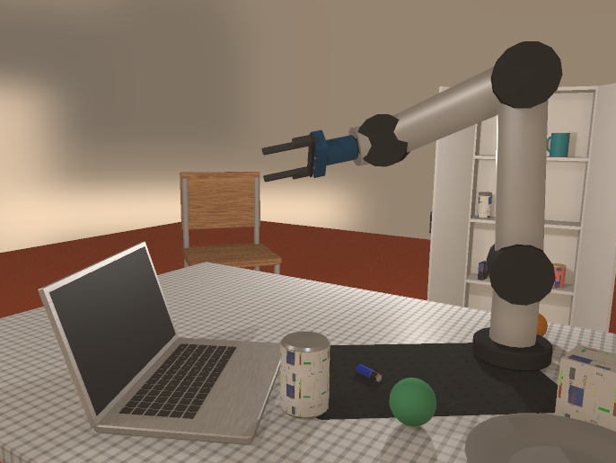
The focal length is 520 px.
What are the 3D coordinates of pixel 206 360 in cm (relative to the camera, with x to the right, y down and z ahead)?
(-18.2, 23.1, 93.2)

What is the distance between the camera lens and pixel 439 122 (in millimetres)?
998

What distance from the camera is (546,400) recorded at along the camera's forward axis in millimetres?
834

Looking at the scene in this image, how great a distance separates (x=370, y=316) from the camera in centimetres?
121.8

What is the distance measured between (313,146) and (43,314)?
0.739m

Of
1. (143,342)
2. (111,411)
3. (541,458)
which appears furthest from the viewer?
(143,342)

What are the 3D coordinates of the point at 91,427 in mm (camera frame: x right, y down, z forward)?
(-301, 272, 716)

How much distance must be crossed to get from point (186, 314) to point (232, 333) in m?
0.174

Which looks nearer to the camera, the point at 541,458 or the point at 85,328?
the point at 541,458

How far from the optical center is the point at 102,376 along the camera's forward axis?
761 mm

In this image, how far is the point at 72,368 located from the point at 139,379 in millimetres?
167

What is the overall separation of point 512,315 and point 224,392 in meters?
0.529

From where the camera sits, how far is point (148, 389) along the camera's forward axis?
820 millimetres

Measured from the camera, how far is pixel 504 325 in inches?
37.91

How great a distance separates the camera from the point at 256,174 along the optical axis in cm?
278.5

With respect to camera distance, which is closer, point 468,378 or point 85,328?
point 85,328

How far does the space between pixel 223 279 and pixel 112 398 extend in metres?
0.766

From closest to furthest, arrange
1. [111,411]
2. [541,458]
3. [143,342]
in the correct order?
[541,458] → [111,411] → [143,342]

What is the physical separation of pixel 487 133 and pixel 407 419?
2.231 m

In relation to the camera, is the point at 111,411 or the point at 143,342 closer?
the point at 111,411

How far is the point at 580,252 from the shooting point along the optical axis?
95.96 inches

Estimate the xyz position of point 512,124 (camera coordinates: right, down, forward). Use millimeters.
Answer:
(351, -184, 905)

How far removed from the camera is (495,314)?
38.53 inches
